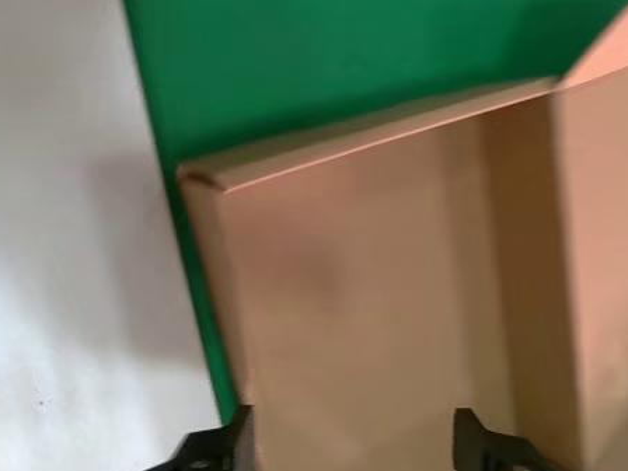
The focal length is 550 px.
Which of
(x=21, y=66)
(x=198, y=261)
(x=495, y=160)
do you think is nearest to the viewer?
(x=21, y=66)

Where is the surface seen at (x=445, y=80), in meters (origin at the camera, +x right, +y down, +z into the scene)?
(0.064, -0.076, 0.266)

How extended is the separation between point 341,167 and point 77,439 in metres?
0.153

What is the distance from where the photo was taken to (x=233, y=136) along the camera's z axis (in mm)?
220

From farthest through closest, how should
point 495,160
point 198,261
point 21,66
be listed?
point 495,160 → point 198,261 → point 21,66

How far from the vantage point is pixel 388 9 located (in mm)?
243

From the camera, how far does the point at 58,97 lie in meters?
0.187

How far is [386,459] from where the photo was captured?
11.91 inches

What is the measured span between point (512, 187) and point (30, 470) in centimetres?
25.0

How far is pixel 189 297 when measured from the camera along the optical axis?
222 millimetres

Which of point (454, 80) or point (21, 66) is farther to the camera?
point (454, 80)

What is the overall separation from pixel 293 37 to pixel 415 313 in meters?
0.152

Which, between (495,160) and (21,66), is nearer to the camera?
(21,66)

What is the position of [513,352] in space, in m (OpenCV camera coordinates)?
(0.120, 0.070, 0.329)

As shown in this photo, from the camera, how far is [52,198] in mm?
191

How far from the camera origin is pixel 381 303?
0.275 m

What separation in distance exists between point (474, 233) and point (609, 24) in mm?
151

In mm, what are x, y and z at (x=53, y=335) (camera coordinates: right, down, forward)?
(-94, 36, 201)

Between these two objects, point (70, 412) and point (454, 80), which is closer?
point (70, 412)

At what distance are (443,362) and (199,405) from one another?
14.1 centimetres

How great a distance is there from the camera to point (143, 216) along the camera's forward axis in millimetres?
208

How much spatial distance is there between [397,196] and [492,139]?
0.209 feet

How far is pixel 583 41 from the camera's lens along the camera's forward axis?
1.004 feet
